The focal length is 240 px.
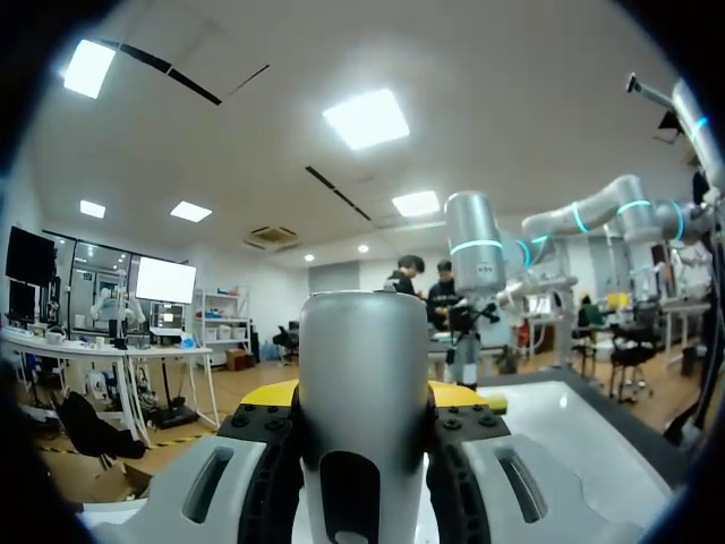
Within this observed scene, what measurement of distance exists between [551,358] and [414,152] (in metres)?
3.783

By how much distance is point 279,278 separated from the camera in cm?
559.2

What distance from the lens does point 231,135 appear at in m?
1.706

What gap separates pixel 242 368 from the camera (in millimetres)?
3905

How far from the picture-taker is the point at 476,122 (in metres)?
1.738

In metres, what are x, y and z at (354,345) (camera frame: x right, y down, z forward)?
(-0.004, 0.021, 0.074)

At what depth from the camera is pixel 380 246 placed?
16.681ft

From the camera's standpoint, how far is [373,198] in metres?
3.262

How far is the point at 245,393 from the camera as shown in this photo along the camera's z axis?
2.562 metres

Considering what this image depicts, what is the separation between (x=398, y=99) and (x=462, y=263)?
186.8cm

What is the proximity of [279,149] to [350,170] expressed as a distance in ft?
2.859

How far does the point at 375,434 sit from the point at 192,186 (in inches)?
135.62

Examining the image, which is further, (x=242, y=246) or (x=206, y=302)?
(x=242, y=246)

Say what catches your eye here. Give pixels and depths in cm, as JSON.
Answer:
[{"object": "probe", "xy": [363, 375], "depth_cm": 7.2}]

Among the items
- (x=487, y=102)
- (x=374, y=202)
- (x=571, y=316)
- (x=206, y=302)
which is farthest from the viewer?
(x=206, y=302)

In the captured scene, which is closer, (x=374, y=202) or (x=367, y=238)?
(x=374, y=202)

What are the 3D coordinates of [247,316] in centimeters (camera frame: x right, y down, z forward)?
(-258.5, 79.0, 465.3)

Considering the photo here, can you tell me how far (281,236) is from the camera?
4.357 m
